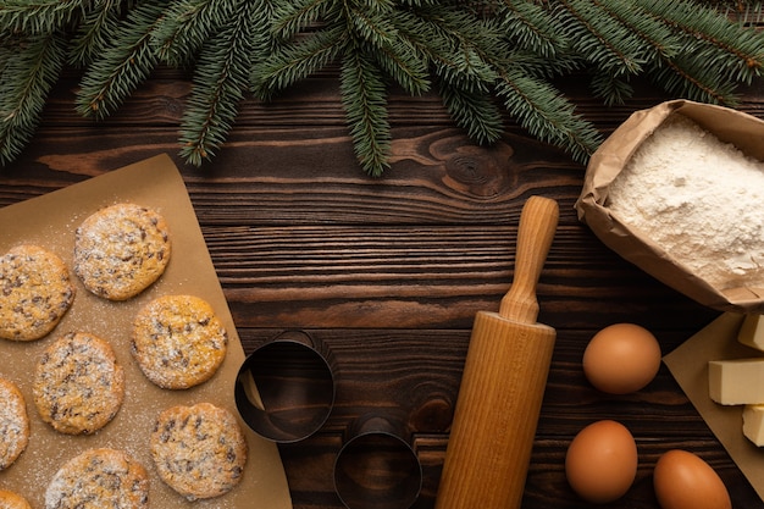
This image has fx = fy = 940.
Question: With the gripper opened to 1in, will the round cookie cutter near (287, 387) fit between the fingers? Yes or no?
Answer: No

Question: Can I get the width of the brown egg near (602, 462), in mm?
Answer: Somewhere near 48mm.

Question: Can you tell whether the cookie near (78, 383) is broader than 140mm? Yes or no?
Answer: No

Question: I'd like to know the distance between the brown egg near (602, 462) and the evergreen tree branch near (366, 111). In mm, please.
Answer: approx 283mm

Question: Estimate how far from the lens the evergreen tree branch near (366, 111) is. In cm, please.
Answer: 64.8cm.

